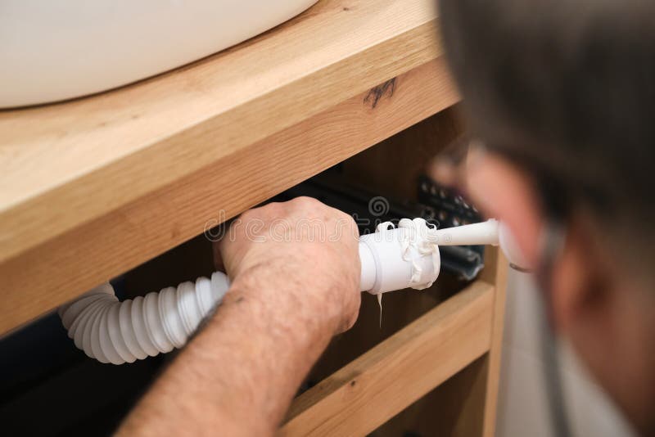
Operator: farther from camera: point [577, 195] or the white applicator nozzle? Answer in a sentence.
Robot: The white applicator nozzle sits farther back.
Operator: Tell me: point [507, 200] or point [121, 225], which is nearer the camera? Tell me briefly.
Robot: Going with point [507, 200].
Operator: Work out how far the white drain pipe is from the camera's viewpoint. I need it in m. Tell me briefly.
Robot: Roughly 0.724 meters from the viewpoint.
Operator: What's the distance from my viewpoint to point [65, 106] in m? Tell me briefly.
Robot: Looks like 0.694 meters.
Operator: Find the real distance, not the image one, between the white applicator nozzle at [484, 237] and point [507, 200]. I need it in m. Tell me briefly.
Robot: Just about 0.245 meters.
